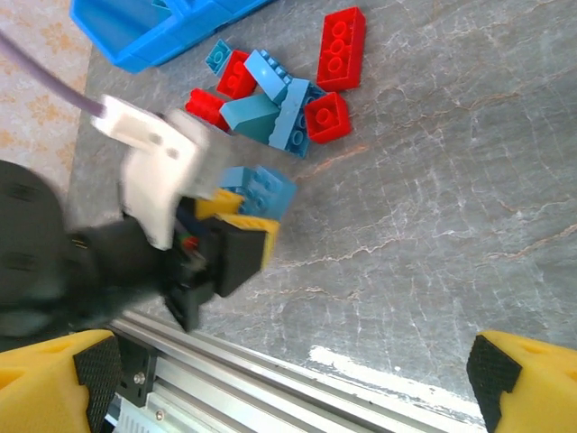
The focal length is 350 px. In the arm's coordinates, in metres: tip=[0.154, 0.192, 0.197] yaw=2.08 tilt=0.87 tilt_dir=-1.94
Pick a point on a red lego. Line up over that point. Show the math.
Red lego: at (343, 31)
Where the gripper would land: (457, 303)
Error right in the picture: about -0.066 m
Error up in the picture: about 0.224 m
Picture right, in the arm's axes = (cos(yaw), sin(yaw)) = (cos(2.08), sin(2.08)) = (-0.487, 0.873)
Picture up, in the arm's axes = (-sin(yaw), cos(yaw)) = (-0.873, -0.487)
Move = error right * picture right + error up * picture up = -0.066 * (-0.487, 0.873) + 0.224 * (-0.873, -0.487) = (-0.163, -0.167) m
Target = tip + move = (0.154, 0.192) + (-0.163, -0.167) = (-0.009, 0.025) m
Length of the move = sqrt((-0.163)^2 + (-0.167)^2) = 0.233 m
Lined up already (within 0.02 m)? 0.233 >= 0.02, so no
